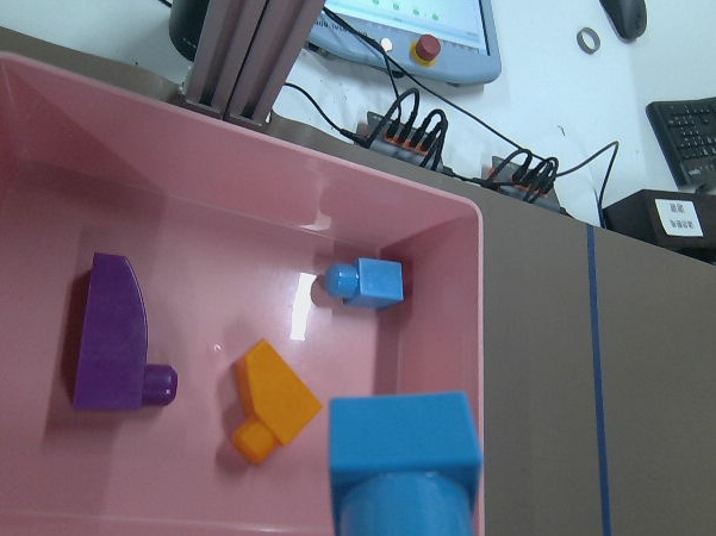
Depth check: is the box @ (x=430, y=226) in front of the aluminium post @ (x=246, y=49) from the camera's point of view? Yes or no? No.
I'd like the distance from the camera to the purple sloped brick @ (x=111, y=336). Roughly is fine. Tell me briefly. Somewhere near 340 mm.
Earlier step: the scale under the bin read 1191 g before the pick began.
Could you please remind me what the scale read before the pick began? 1191 g
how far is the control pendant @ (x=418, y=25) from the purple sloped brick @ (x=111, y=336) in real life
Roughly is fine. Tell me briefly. The distance is about 548 mm.
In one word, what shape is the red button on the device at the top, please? Round
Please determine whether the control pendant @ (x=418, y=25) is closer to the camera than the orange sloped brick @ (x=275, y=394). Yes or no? No.
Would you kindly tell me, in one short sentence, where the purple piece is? The purple piece is in the pink bin, to the left of the orange piece.
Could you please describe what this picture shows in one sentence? A pink bin holding a few colourful plastic blocks sits on a grey surface, with a blue block close to the camera and a keyboard, cables and a control device on a white surface beyond.
